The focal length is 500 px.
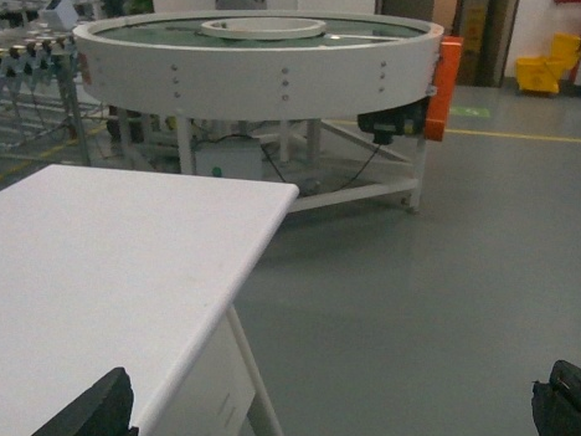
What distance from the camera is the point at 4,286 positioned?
0.600 meters

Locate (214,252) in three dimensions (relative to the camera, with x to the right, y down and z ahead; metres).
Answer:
(-0.101, 0.047, 0.661)

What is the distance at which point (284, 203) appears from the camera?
802 mm

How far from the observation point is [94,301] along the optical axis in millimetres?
567

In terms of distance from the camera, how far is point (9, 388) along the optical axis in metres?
0.444

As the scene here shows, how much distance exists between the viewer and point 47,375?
456 millimetres

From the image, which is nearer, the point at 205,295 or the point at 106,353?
the point at 106,353

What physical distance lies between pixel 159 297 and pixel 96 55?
5.343 feet

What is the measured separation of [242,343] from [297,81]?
3.578ft

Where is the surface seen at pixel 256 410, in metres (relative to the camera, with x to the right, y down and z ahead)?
(-0.071, 0.395, 0.999)

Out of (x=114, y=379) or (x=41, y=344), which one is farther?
(x=41, y=344)

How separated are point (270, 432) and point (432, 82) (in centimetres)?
167.6

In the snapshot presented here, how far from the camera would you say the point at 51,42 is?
238.0cm

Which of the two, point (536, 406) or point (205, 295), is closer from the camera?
point (536, 406)

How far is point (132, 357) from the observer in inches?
18.75

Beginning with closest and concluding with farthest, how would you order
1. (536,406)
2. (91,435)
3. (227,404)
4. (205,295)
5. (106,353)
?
1. (91,435)
2. (536,406)
3. (106,353)
4. (205,295)
5. (227,404)

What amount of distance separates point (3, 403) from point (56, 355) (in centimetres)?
6.5

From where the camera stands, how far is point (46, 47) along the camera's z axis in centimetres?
235.5

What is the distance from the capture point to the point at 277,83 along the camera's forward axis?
5.750 ft

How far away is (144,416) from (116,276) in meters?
0.244

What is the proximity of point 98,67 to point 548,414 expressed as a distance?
2.085m

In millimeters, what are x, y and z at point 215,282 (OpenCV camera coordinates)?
(-90, 78, 594)

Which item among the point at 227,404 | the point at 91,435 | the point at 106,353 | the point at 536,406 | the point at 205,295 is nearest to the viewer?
the point at 91,435
